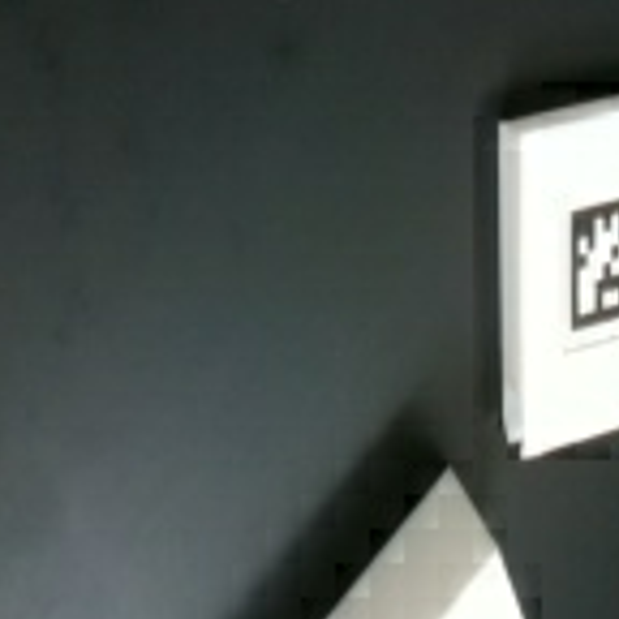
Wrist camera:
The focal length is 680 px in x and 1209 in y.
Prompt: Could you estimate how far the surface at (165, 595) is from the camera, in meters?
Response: about 0.198 meters

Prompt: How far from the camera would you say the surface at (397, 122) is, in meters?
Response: about 0.191 meters

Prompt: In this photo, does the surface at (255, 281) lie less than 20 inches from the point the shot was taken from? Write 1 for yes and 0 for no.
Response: 1

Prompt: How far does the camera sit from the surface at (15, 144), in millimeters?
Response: about 169 millimeters

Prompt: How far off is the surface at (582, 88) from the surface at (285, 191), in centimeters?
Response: about 8.9 centimeters

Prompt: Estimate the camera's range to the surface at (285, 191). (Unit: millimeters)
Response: about 187 millimeters

